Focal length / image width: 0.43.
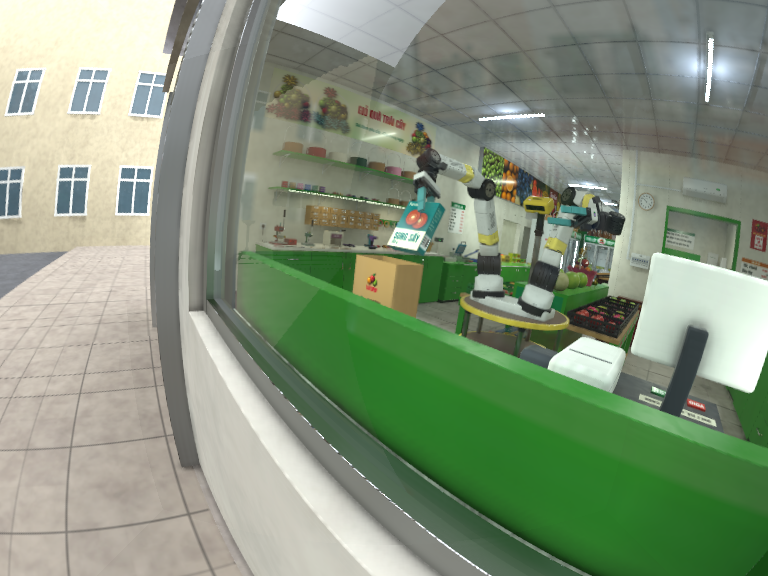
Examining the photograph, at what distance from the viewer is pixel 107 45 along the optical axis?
5618 millimetres

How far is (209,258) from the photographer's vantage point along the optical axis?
867 millimetres

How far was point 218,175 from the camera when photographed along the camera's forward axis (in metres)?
0.825

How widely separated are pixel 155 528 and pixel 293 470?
1187mm

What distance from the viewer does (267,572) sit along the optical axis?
589 millimetres

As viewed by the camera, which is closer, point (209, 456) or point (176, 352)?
point (209, 456)

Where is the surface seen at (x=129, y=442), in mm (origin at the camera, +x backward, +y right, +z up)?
(-1252, -1376, -835)

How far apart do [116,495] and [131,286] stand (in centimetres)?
426.3

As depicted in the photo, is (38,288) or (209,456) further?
(38,288)

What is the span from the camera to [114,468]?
1.040 metres

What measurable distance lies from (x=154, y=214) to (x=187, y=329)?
2.419 meters

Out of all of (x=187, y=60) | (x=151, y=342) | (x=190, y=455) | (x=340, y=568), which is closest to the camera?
(x=340, y=568)

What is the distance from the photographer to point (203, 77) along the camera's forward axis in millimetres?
943

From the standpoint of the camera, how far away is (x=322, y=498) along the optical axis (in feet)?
1.081

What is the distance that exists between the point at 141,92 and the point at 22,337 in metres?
9.513

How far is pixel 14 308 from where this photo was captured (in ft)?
7.132

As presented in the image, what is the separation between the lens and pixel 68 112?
5.537 meters

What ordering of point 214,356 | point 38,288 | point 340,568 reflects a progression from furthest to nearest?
point 38,288 > point 214,356 > point 340,568

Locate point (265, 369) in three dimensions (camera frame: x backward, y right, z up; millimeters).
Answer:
(-535, -207, -142)

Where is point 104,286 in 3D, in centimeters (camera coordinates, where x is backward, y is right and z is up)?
(-377.5, -433.2, 2.3)

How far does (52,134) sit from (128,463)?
36.916 ft

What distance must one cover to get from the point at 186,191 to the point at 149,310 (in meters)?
3.178

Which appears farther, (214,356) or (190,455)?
(190,455)
